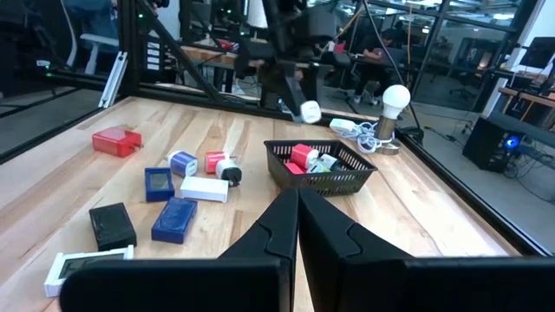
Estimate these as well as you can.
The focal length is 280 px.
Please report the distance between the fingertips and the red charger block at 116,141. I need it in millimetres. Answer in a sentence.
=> The red charger block at 116,141 sits 421 mm from the gripper's fingertips.
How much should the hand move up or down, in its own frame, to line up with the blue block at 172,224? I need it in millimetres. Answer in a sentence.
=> The gripper's vertical error to the blue block at 172,224, expressed in its own frame, is 122 mm down.
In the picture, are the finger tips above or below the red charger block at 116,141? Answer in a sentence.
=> In the picture, the finger tips are below the red charger block at 116,141.
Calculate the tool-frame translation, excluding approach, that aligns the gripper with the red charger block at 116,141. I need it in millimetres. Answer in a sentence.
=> To line the gripper up with the red charger block at 116,141 in its own frame, it should move 261 mm to the left and 76 mm down.
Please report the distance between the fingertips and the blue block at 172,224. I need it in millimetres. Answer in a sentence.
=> The blue block at 172,224 sits 241 mm from the gripper's fingertips.
